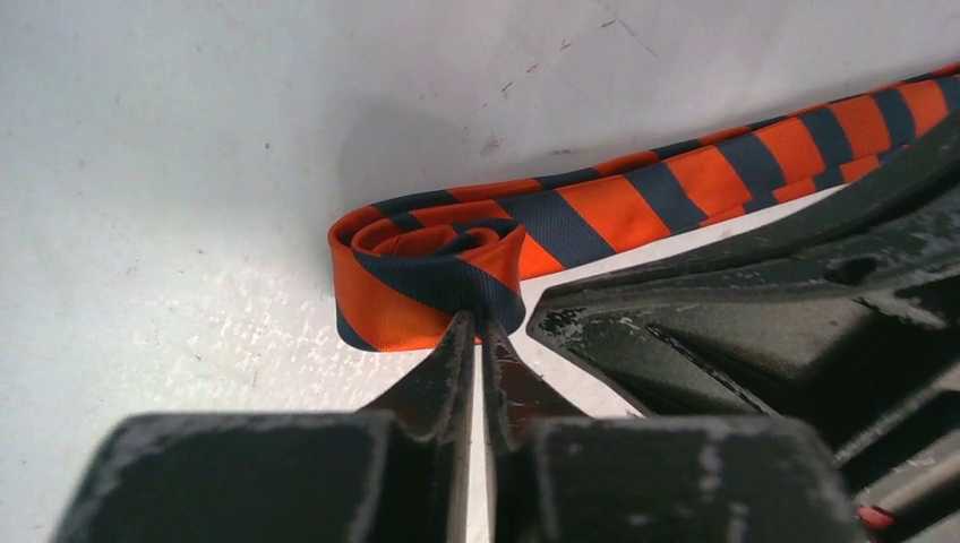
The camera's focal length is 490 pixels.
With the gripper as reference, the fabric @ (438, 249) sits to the left.
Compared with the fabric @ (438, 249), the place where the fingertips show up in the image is lower.
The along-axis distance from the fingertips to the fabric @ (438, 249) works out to 0.021 metres.
